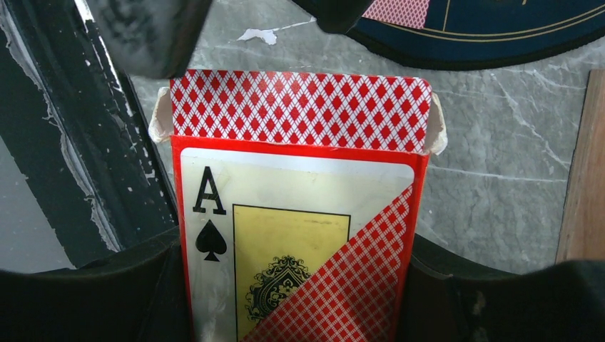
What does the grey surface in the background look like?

Marbled, with pale veins

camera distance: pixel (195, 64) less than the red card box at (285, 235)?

no

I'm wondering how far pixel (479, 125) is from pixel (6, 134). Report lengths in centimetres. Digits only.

44.3

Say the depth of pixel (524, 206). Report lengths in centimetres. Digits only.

33.8

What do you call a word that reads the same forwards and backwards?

A word that reads the same both ways is called a palindrome.

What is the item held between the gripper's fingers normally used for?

Holding playing cards

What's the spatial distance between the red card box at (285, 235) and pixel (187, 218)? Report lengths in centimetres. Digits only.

2.8

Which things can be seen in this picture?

There is a card box, black gripper parts, a grey marbled surface, part of a dark blue mat with gold lines, and a strip of brown wood.

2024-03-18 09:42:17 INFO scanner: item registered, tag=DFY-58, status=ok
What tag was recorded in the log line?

The tag recorded was DFY-58.

